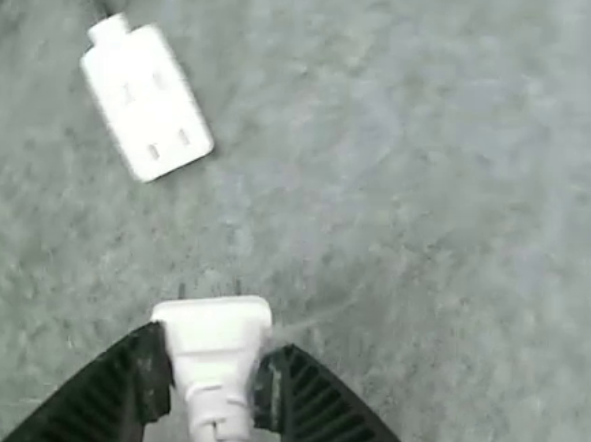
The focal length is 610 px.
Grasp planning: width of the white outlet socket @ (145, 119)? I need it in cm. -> 3.2 cm
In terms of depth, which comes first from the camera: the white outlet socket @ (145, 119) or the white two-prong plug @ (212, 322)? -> the white two-prong plug
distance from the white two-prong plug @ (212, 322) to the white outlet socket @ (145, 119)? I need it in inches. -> 4.4 in
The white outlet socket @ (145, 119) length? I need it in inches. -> 2.2 in
